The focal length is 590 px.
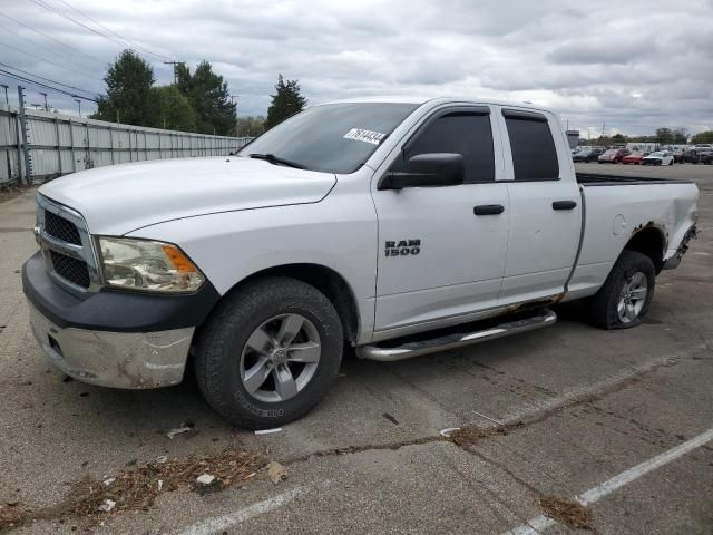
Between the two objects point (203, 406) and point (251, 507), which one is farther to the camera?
point (203, 406)

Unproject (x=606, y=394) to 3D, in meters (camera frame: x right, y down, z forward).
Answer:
(1.75, 0.88, 4.16)

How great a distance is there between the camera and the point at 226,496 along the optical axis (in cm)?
272

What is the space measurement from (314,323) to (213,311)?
58cm

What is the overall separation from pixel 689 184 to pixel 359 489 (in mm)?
4804

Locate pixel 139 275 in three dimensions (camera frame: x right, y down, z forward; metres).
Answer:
(-1.02, 0.04, 2.79)

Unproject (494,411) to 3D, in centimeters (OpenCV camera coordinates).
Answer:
(87, 91, 376)

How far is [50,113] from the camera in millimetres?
18484

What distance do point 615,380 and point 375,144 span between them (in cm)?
253

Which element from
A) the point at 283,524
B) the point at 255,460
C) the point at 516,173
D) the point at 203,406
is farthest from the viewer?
the point at 516,173

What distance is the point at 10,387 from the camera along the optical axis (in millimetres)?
3670

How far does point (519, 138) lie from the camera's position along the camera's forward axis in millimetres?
4391

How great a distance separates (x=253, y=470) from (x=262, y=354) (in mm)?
601

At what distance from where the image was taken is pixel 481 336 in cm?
413

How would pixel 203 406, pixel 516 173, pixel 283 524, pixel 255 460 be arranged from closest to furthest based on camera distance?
pixel 283 524 < pixel 255 460 < pixel 203 406 < pixel 516 173

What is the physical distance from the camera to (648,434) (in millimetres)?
3600

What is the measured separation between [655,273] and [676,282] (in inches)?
101

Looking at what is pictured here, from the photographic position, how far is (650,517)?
2.77 meters

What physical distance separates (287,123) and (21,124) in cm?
1398

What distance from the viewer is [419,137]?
12.4 feet

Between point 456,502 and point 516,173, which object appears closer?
point 456,502

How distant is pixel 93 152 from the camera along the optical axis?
70.6ft

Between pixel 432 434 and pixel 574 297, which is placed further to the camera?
pixel 574 297
